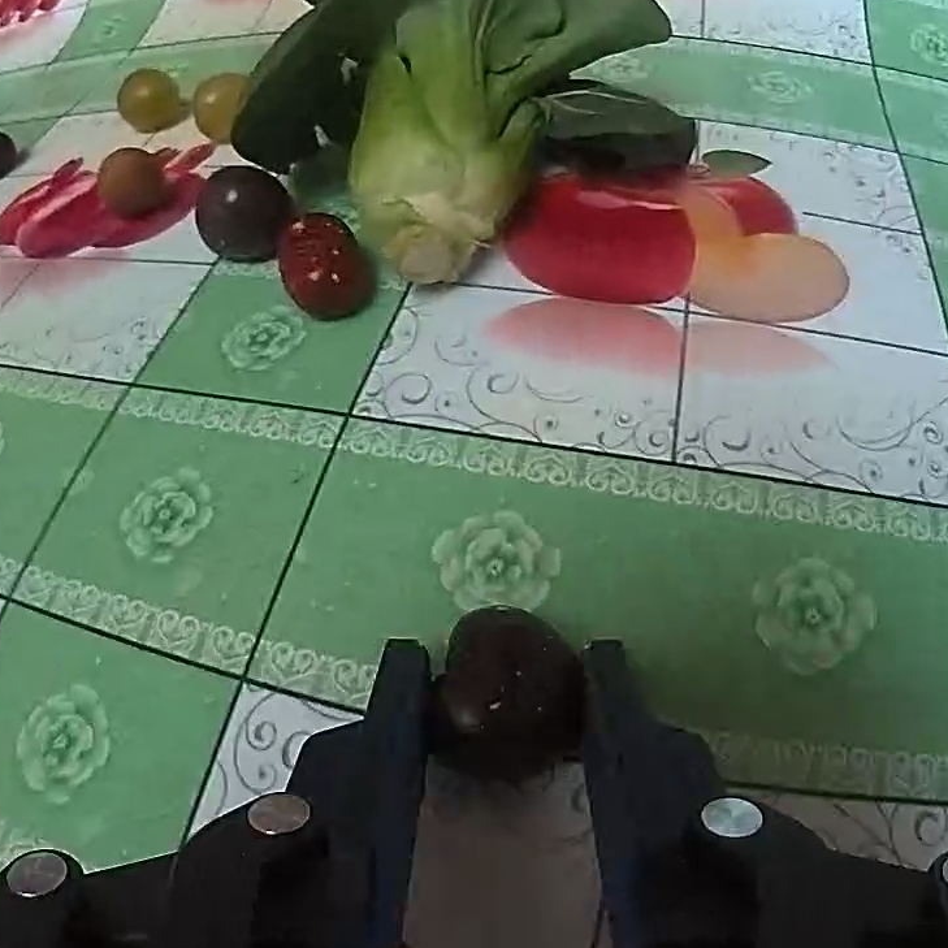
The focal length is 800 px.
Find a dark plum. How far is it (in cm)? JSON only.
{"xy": [511, 689], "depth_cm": 10.8}
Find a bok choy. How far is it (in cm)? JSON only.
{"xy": [463, 98], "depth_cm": 17.9}
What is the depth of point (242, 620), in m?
0.138
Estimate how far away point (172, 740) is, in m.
0.124
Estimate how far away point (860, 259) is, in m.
0.189
